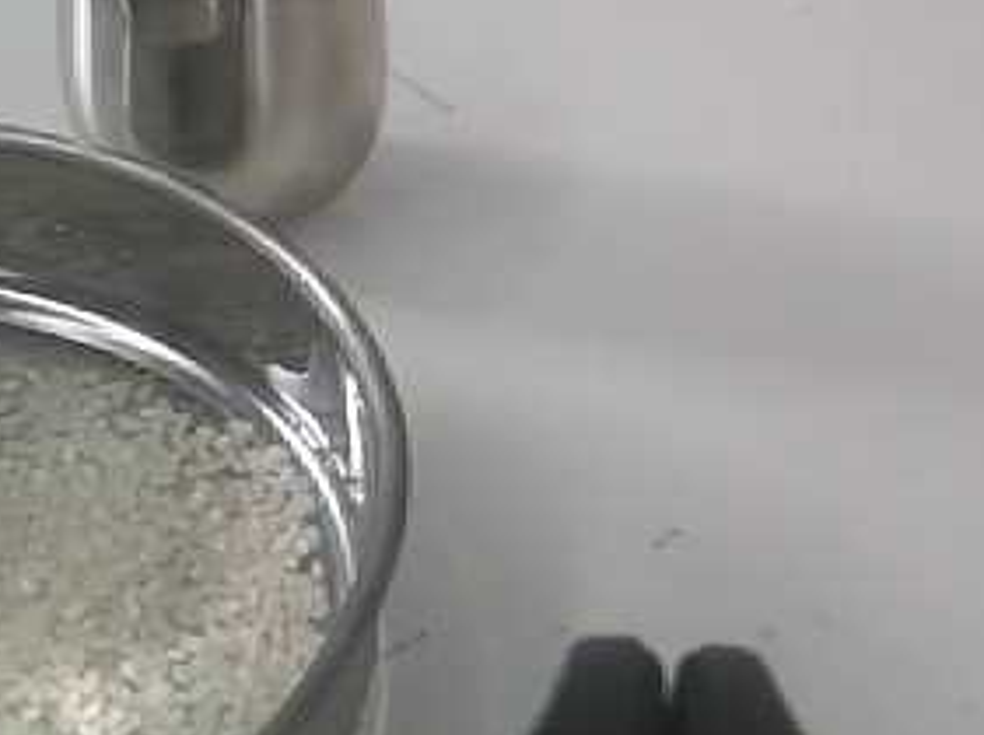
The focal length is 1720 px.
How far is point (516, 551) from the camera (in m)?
0.351
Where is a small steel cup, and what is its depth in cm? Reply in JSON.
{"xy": [271, 36], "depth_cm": 38.1}
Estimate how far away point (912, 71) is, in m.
0.544
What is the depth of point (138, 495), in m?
0.342
